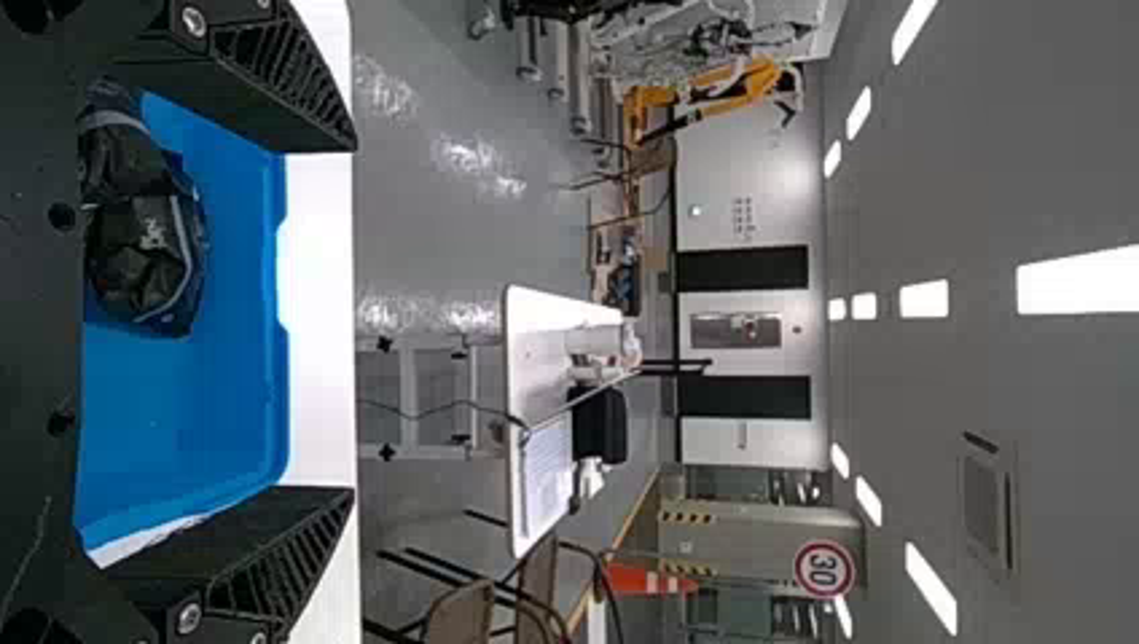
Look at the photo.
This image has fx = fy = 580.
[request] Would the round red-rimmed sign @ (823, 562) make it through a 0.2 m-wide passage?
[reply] no
